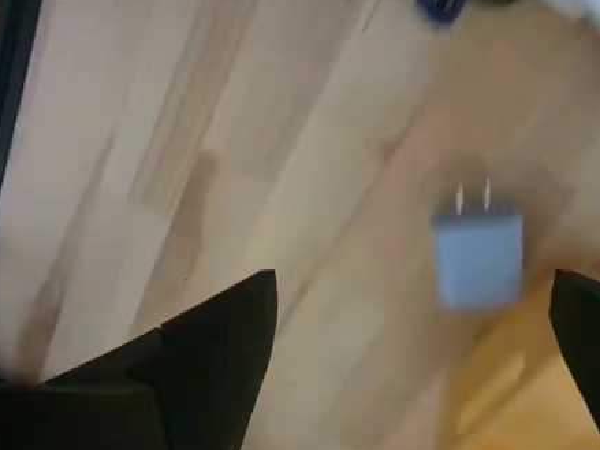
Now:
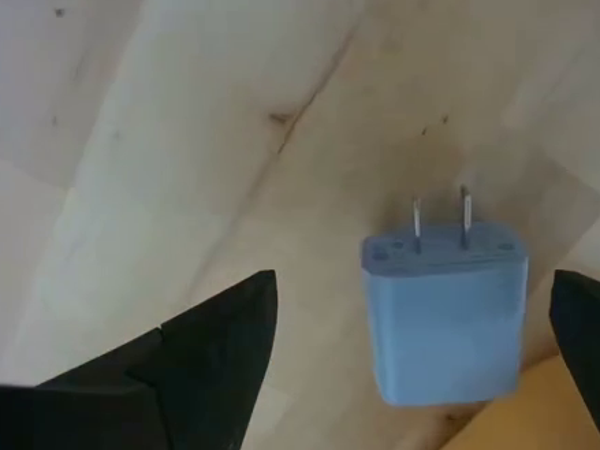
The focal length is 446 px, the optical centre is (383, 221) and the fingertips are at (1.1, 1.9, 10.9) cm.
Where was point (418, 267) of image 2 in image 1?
[462, 224]
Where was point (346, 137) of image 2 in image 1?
[422, 156]
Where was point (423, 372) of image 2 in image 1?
[467, 286]
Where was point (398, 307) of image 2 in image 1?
[451, 246]
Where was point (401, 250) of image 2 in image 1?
[453, 218]
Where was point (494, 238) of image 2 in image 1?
[504, 210]
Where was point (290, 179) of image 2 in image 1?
[391, 179]
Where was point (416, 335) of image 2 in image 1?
[460, 267]
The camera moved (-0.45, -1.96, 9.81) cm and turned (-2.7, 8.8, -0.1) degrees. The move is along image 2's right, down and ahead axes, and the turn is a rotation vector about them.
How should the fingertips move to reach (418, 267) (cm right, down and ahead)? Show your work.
In image 1: (462, 224)
Lens distortion: small
Without the rotation = (462, 224) rotated by (2.7, -8.8, 0.1) degrees = (393, 203)
Parallax in y = 203 − 267 = -64 px
Pixels from centre = 203 − 221 = -18 px
Depth = (focal length × move down − pixels from centre × move ahead) ÷ parallax = (446 × (-1.96) − (-18) × 9.81) ÷ (-64) = (-874.16 − (-176.58)) ÷ (-64) = -697.58 ÷ (-64) = 10.9 cm
Right of the camera = (x − centre x) × depth ÷ focal length = (418 − 383) × 10.9 ÷ 446 = 0.9 cm
Down from the camera = (y − centre y) × depth ÷ focal length = (267 − 221) × 10.9 ÷ 446 = 1.1 cm
From the fingertips = (right, down, depth) − fingertips = (0.9, 1.1, 10.9) − (1.1, 1.9, 10.9) = (-0.2, -0.8, 0.0) cm
If I closed now, would that point be between the fingertips? yes
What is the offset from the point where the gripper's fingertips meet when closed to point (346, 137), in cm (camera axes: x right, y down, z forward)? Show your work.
In image 1: (422, 156)
Lens distortion: small
Without the rotation = (422, 156) rotated by (2.7, -8.8, 0.1) degrees = (354, 134)
Parallax in x = 354 − 346 = 8 px, too small to triangulate
Depth ≈ 11.9 cm
Right of the camera = (x − centre x) × depth ÷ focal length = (346 − 383) × 11.9 ÷ 446 = -1.0 cm
Down from the camera = (y − centre y) × depth ÷ focal length = (137 − 221) × 11.9 ÷ 446 = -2.2 cm
From the fingertips = (right, down, depth) − fingertips = (-1.0, -2.2, 11.9) − (1.1, 1.9, 10.9) = (-2.1, -4.1, 1.0) cm
If I closed now, would that point be between the fingertips? no
